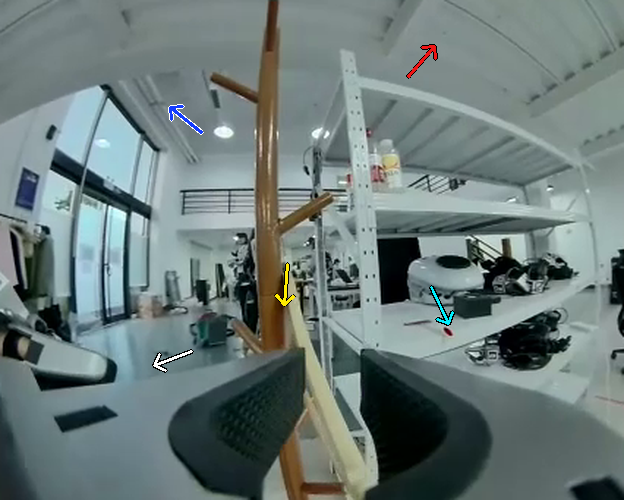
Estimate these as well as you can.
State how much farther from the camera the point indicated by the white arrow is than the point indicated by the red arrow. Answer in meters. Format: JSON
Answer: {"estimate_m": 1.04}
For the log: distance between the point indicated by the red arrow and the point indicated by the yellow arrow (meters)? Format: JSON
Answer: {"estimate_m": 2.11}
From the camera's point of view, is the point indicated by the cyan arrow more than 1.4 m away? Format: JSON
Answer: {"estimate": false}
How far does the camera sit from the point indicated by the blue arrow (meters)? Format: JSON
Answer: {"estimate_m": 4.11}
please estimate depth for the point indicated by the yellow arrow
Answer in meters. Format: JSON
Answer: {"estimate_m": 0.27}
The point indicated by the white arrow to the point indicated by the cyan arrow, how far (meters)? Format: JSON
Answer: {"estimate_m": 3.03}
